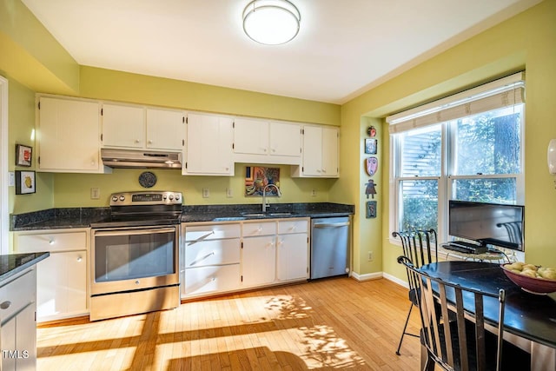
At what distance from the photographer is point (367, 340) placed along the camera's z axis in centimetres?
208

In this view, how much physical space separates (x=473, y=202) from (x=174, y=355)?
2.85 m

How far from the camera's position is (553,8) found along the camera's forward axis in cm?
156

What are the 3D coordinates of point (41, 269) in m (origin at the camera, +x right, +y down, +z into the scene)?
(-2.15, 0.77, 2.19)

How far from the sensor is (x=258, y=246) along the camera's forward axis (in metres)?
3.00

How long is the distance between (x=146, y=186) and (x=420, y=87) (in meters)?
3.30

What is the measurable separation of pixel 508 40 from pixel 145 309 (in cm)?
390

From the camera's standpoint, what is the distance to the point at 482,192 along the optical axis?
92.4 inches

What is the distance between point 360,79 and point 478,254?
214cm

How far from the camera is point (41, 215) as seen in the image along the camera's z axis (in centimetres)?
251

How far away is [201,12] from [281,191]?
245 cm

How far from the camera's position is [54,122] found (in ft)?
8.23

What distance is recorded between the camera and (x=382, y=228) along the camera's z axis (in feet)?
11.5

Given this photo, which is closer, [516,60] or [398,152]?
[516,60]

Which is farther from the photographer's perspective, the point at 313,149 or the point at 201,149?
the point at 313,149

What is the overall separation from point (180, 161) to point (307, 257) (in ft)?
6.75

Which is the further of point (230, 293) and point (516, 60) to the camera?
point (230, 293)

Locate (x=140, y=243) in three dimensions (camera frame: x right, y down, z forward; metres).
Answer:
(-1.40, 0.59, 2.45)

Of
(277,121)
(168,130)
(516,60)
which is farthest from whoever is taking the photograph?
(277,121)

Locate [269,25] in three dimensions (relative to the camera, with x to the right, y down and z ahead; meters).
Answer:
(-0.06, -1.12, 1.69)

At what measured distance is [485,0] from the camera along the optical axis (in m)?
1.62

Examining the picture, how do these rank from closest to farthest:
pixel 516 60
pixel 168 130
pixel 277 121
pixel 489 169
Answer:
pixel 516 60
pixel 489 169
pixel 168 130
pixel 277 121

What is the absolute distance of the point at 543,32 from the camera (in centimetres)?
162
